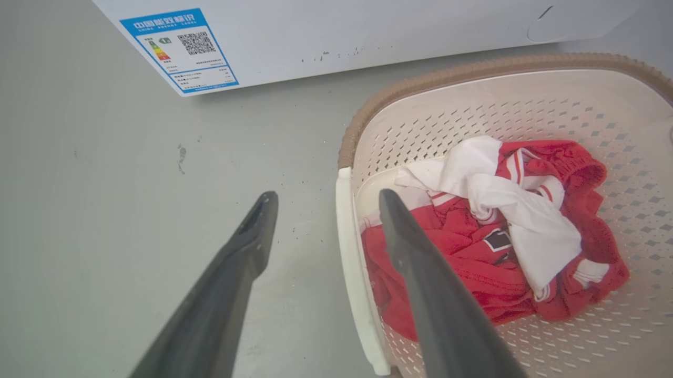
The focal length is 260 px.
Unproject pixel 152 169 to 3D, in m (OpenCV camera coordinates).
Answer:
(-0.264, -0.016, 0.366)

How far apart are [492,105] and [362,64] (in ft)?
0.590

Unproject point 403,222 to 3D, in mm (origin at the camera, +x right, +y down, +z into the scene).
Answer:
(23, 14, 88)

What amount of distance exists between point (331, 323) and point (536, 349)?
0.659ft

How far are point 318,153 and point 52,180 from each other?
1.340ft

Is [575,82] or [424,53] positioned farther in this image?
[424,53]

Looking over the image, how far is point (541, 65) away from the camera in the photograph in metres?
0.203

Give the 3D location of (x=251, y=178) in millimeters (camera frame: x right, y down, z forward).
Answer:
(-116, -3, 352)

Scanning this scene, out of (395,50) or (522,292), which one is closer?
(522,292)

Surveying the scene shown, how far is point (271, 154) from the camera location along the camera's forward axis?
361mm

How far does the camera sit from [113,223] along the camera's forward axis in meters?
0.347

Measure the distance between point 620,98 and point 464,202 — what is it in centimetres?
17.2

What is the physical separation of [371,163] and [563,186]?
213 millimetres

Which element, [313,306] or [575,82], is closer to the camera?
[575,82]

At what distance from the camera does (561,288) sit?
254 mm

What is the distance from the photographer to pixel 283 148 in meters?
0.362

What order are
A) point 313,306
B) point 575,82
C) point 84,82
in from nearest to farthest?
point 575,82
point 313,306
point 84,82

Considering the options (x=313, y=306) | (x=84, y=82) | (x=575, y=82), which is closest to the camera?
(x=575, y=82)

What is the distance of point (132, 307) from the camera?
1.035 feet

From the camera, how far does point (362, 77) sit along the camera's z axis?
385 millimetres

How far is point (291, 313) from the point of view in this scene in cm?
30.4

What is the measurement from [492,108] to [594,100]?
0.099 m

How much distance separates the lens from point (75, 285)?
0.326m
